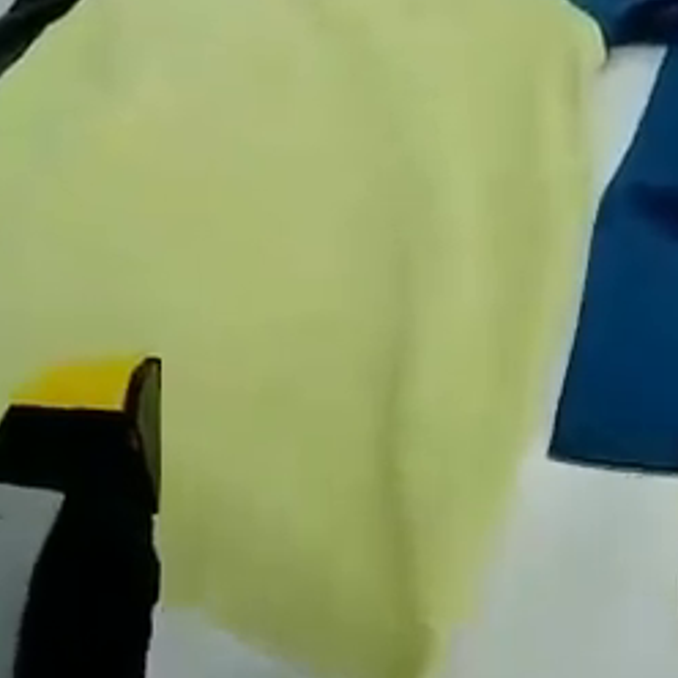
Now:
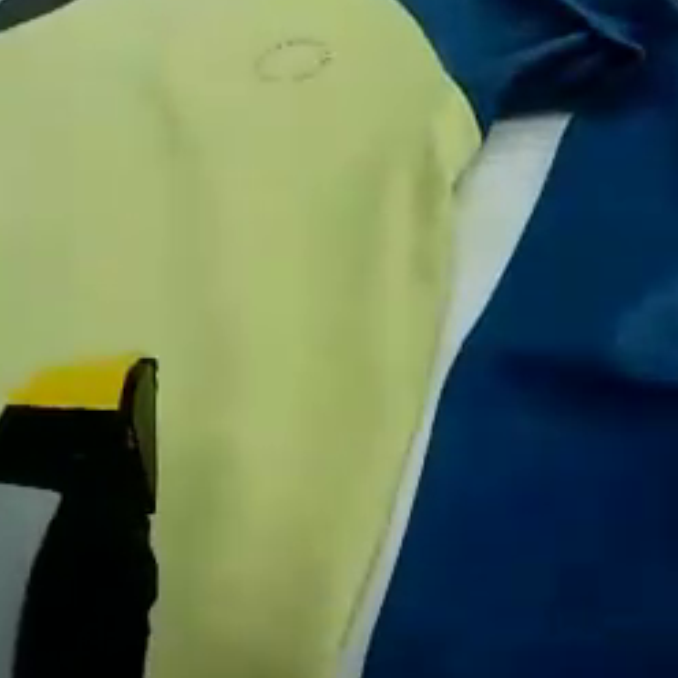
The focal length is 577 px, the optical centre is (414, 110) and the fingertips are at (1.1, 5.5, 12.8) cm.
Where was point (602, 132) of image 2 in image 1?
out of view
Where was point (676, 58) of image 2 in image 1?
out of view
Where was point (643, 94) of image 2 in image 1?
out of view
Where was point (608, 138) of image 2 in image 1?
out of view
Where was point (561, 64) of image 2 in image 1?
[659, 7]
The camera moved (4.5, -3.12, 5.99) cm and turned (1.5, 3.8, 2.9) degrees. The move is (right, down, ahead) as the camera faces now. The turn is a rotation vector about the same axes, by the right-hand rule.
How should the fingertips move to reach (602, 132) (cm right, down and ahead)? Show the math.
Same point in image 1: out of view, so can't triangulate
Depth: about 18.4 cm
Right of the camera: about 6.2 cm
Down from the camera: about 0.7 cm
Offset = (right, down, depth) - fingertips = (6.2, 0.7, 18.4) - (1.1, 5.5, 12.8) = (5.1, -4.8, 5.6) cm
If I closed now, would that point be between the fingertips? no
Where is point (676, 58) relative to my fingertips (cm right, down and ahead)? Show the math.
Same point in image 1: out of view, so can't triangulate
Depth: about 18.3 cm
Right of the camera: about 9.0 cm
Down from the camera: about -1.8 cm
Offset = (right, down, depth) - fingertips = (9.0, -1.8, 18.3) - (1.1, 5.5, 12.8) = (7.9, -7.3, 5.5) cm
If I closed now, would that point be between the fingertips? no
